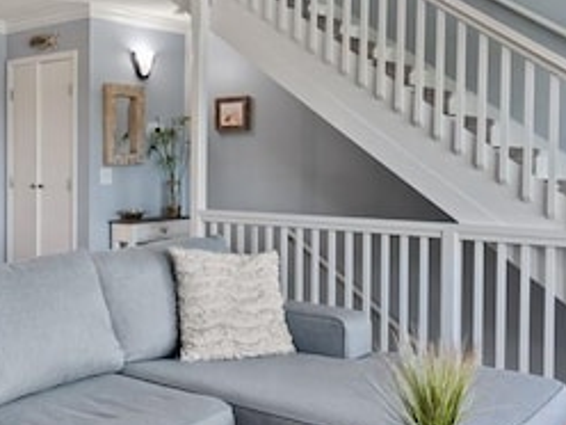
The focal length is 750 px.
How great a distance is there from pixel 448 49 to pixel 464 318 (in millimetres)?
1780

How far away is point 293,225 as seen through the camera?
15.0ft

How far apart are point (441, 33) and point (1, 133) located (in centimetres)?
382

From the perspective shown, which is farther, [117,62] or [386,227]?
[117,62]

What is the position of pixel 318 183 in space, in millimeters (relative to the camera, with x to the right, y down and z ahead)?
(247, -231, 6060)

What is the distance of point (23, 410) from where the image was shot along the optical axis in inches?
92.1

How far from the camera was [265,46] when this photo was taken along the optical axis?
497 cm

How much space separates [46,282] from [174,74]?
4.24 metres

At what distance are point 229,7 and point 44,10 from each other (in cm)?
164

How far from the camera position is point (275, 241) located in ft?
16.1

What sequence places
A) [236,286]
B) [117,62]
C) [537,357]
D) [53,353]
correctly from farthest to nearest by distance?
[117,62]
[537,357]
[236,286]
[53,353]

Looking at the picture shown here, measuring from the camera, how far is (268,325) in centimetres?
317

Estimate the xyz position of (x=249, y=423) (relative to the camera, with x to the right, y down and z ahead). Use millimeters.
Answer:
(-120, 687, 2513)

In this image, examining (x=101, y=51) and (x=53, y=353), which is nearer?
(x=53, y=353)

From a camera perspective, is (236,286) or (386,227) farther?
(386,227)

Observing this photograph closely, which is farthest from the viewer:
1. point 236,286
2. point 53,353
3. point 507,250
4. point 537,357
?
point 537,357

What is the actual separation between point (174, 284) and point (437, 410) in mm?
1617

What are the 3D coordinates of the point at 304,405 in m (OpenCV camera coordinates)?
(0.05, 0.61, 2.49)

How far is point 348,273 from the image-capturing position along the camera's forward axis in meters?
4.38

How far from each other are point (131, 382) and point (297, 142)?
370 centimetres

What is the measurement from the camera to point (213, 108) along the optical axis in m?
6.58

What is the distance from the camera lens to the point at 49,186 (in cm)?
600

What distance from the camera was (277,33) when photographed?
493cm
